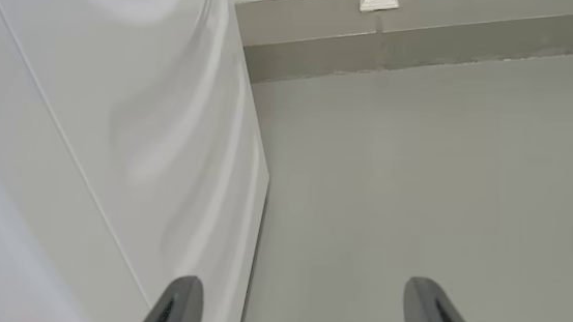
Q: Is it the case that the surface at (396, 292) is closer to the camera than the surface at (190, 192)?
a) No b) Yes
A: a) No
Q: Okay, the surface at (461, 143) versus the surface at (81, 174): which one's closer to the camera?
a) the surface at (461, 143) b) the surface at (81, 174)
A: b) the surface at (81, 174)
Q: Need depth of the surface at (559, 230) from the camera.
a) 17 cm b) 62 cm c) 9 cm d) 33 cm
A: b) 62 cm
